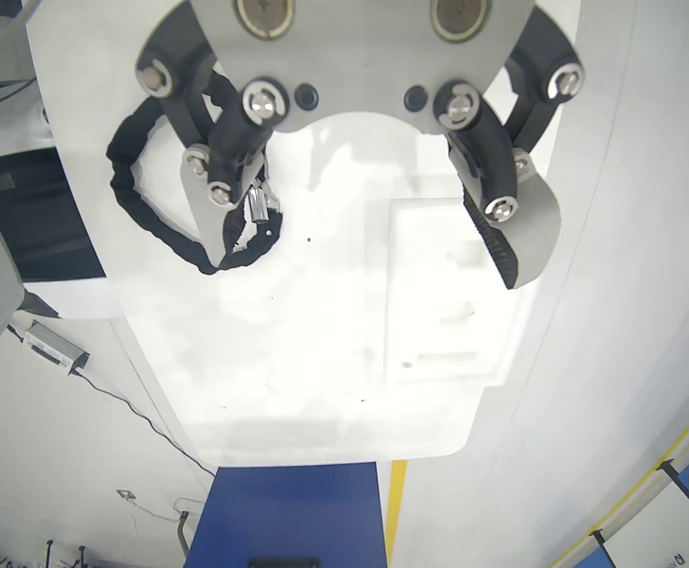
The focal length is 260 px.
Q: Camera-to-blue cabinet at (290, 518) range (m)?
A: 0.532
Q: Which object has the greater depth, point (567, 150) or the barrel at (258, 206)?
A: point (567, 150)
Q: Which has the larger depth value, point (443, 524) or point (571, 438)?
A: point (443, 524)
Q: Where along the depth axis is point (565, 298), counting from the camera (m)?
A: 1.135
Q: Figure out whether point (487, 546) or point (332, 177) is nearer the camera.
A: point (332, 177)
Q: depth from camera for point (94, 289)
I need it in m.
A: 0.622
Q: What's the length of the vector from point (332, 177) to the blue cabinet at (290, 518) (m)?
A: 0.691
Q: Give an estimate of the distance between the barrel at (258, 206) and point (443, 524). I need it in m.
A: 2.921
